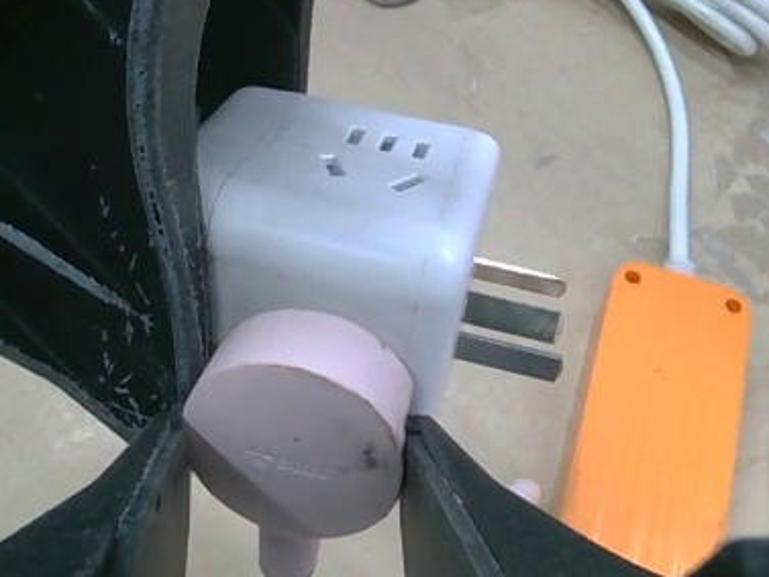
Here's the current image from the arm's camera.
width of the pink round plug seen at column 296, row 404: 33 millimeters
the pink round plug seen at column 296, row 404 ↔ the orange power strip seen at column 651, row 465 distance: 196 millimeters
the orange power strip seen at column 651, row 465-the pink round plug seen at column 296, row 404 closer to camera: The pink round plug
